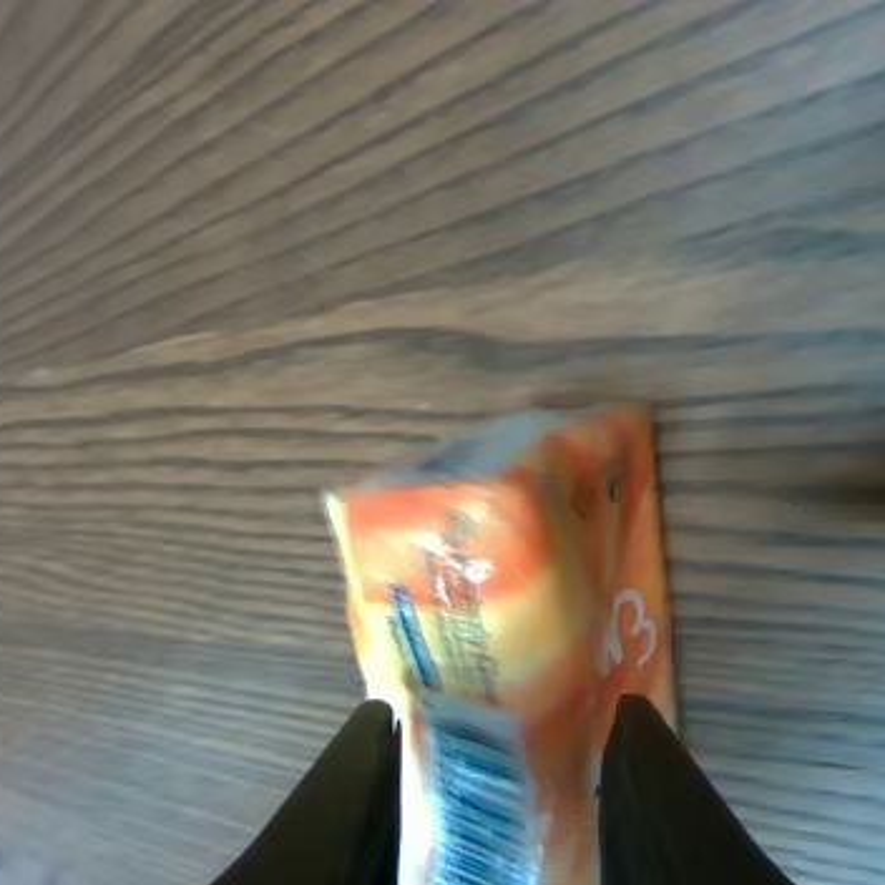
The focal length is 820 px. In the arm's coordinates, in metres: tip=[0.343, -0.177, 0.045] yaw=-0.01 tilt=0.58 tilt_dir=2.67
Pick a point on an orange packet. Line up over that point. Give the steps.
Orange packet: at (499, 539)
Spot straight below the gripper: (480, 743)
Gap right in the picture ≈ 0.005 m
Gap up in the picture ≈ 0.026 m
Picture right, in the arm's axes = (cos(yaw), sin(yaw)) = (cos(-0.01), sin(-0.01)) = (1.000, -0.010)
Picture up, in the arm's axes = (-sin(yaw), cos(yaw)) = (0.010, 1.000)
Move = gap right × picture right + gap up × picture up = 0.005 × (1.000, -0.010) + 0.026 × (0.010, 1.000) = (0.005, 0.026) m
Goal = tip + move = (0.343, -0.177) + (0.005, 0.026) = (0.348, -0.151) m
Distance to move = √(0.005² + 0.026²) = 0.026 m
Lined up before moving (within 0.02 m)? 0.026 ≥ 0.02, so no
